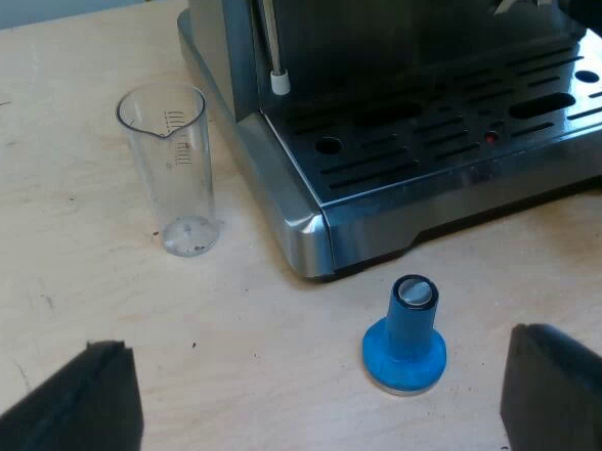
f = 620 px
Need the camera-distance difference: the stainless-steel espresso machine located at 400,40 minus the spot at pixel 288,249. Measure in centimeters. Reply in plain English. Relative to the spot at pixel 288,249, the stainless-steel espresso machine located at 400,40 is further back by 6.8 cm.
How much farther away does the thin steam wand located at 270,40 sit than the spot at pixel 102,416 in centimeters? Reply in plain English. Compared with the spot at pixel 102,416, the thin steam wand located at 270,40 is farther from the lens by 31.2 cm.
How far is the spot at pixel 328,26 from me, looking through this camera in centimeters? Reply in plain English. The estimated depth of the spot at pixel 328,26 from the camera is 43.9 cm.
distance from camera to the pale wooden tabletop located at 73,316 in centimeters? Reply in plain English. Along the camera's viewing axis, the pale wooden tabletop located at 73,316 is 40.3 cm out.
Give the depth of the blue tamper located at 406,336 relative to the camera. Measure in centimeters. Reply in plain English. The blue tamper located at 406,336 sits 33.7 cm from the camera.
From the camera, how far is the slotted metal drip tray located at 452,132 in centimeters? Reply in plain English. By my estimate, the slotted metal drip tray located at 452,132 is 44.3 cm from the camera.
